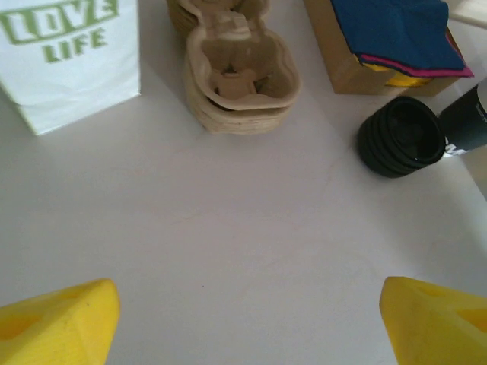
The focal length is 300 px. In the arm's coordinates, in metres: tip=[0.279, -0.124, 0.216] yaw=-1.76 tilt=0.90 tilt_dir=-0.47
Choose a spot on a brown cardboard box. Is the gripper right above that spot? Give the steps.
Brown cardboard box: at (345, 70)
Where the gripper would land: (176, 303)
Gap right in the image ~ 0.193 m
Gap up in the image ~ 0.284 m
Image right, in the arm's axes = (cos(yaw), sin(yaw)) = (cos(-1.76), sin(-1.76)) = (-0.188, -0.982)
Image up, in the arm's axes = (-sin(yaw), cos(yaw)) = (0.982, -0.188)
Move = gap right * image right + gap up * image up = 0.193 * (-0.188, -0.982) + 0.284 * (0.982, -0.188) = (0.243, -0.243) m
Target = tip + move = (0.279, -0.124) + (0.243, -0.243) = (0.522, -0.367) m
Distance to move = sqrt(0.243**2 + (-0.243)**2) = 0.344 m
Lined up (within 0.02 m)? 0.344 >= 0.02, so no
